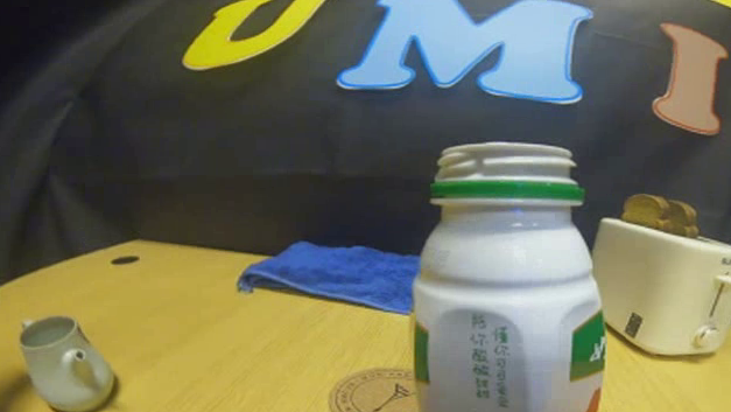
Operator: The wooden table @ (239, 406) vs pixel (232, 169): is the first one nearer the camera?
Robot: Yep.
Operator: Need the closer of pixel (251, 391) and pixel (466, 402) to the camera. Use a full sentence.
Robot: Comparing how far pixel (251, 391) and pixel (466, 402) are from the camera, the nearer is pixel (466, 402).
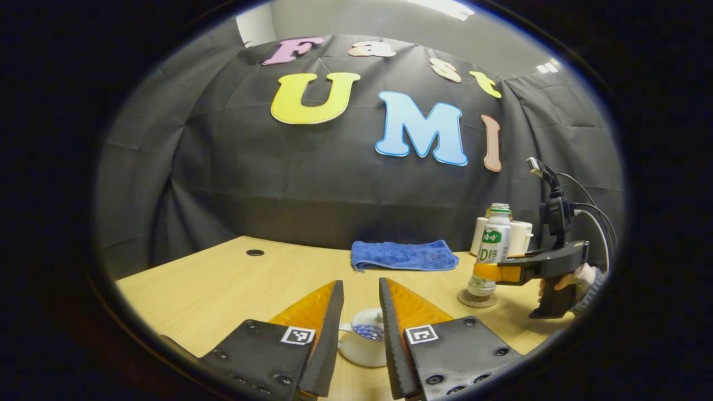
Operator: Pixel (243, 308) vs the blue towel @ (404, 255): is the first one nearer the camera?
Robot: Yep.
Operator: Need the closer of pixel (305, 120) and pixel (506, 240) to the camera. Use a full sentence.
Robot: Comparing how far pixel (305, 120) and pixel (506, 240) are from the camera, the nearer is pixel (506, 240).
